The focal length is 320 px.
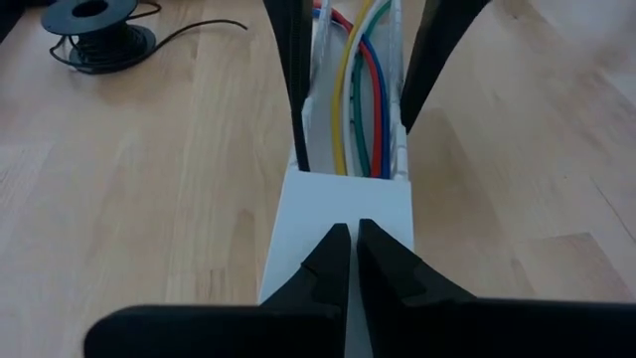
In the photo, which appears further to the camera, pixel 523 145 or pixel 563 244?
pixel 523 145

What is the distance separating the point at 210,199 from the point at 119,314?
147mm

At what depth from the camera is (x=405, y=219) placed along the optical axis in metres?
0.113

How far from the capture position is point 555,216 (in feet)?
0.553

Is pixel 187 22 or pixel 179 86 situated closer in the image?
pixel 179 86

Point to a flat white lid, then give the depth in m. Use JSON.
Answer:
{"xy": [341, 197], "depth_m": 0.117}

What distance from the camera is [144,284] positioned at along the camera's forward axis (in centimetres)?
15.1

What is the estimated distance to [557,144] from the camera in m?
0.195

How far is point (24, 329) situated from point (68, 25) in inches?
7.73

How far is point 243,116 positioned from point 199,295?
11.3 centimetres

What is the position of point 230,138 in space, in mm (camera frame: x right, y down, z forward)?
(-56, -27, 200)

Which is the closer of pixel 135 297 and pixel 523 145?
pixel 135 297

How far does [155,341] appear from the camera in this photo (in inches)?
1.40

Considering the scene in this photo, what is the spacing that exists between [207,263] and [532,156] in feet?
0.632

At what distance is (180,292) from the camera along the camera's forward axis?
0.487 ft

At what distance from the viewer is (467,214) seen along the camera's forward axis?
170 millimetres

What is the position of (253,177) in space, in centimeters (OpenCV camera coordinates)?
(-3.8, -0.3, 18.4)

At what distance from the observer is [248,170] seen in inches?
7.34
